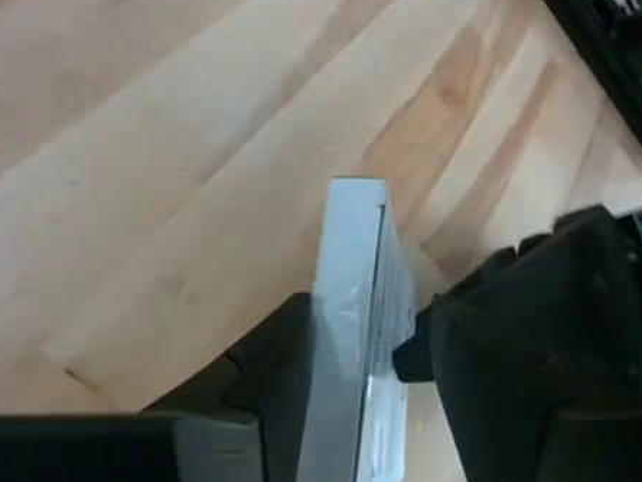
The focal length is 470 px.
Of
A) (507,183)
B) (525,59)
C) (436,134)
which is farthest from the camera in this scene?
(525,59)

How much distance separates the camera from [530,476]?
0.216 feet

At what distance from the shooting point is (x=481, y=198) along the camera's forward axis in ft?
0.92

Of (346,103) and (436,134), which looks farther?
(436,134)

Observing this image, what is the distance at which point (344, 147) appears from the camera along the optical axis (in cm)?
22.7

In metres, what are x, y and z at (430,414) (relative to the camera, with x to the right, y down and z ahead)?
(0.053, 0.083, 0.223)

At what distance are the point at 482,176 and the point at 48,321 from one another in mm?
238

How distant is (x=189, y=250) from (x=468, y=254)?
15.7 centimetres

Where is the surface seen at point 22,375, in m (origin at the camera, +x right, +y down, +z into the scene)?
(-0.087, 0.039, 0.139)

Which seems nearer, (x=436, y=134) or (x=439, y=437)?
(x=439, y=437)

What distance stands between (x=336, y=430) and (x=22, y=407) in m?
0.10

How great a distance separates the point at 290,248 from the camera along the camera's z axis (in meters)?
0.20

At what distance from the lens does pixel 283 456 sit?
0.07m

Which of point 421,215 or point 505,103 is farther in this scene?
point 505,103

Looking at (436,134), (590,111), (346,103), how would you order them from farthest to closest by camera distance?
(590,111)
(436,134)
(346,103)

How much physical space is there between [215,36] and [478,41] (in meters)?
0.20

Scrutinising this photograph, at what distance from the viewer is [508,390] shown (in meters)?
0.07

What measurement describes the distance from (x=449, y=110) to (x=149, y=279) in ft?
0.66

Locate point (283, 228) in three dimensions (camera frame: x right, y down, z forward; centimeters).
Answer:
(-1.6, -0.5, 19.9)

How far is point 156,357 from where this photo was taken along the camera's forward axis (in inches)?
6.33

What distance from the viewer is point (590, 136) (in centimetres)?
37.8

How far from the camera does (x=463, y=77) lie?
0.967 feet

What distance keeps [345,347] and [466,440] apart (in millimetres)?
30
